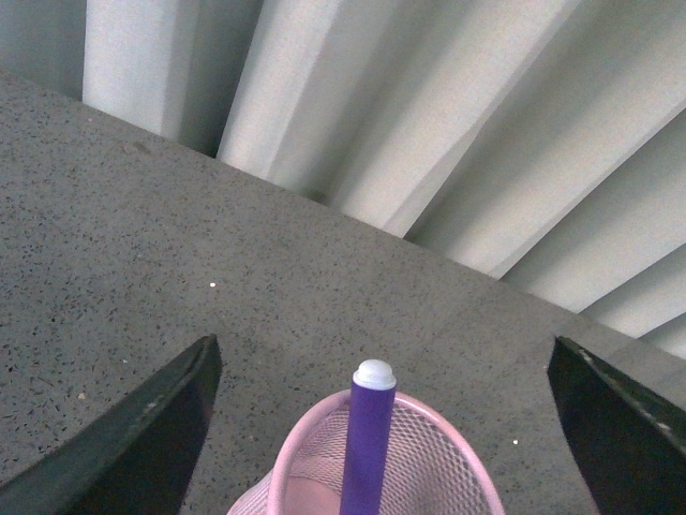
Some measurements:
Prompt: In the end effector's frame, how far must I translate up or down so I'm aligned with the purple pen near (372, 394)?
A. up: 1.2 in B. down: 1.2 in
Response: B

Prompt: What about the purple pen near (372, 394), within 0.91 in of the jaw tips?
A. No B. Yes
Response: A

